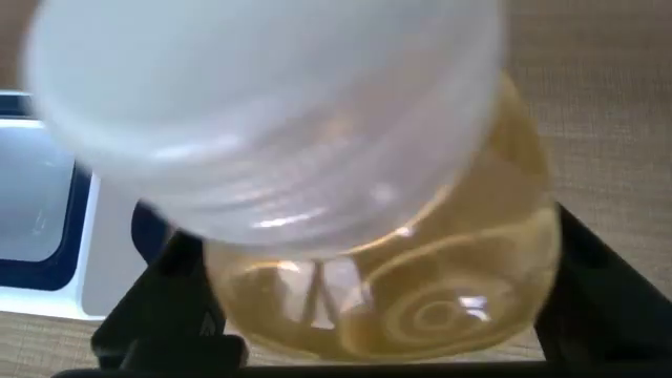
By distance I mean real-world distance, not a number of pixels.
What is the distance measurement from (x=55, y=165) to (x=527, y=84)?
0.879 ft

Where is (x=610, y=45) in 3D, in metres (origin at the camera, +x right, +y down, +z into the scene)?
(0.179, -0.093, 0.221)

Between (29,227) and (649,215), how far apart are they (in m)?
0.32

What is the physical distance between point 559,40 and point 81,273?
30.1cm

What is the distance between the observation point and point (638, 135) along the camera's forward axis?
0.664ft

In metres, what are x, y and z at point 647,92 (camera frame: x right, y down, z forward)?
(0.192, -0.058, 0.210)

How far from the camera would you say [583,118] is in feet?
0.68

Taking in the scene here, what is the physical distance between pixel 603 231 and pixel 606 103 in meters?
0.08

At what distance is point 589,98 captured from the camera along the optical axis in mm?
212

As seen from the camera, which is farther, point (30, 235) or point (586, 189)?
point (586, 189)

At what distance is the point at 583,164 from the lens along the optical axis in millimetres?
200

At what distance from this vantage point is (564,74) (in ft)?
0.72

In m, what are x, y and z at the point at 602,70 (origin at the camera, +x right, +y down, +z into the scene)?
(0.170, -0.075, 0.217)

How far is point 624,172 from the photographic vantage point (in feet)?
0.65

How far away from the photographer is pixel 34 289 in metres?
0.14

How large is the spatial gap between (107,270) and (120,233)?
0.68 inches

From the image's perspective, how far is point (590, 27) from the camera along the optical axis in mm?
227

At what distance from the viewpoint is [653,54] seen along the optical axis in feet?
0.71

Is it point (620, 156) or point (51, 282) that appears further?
point (620, 156)

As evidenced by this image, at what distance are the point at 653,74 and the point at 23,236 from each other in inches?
14.13
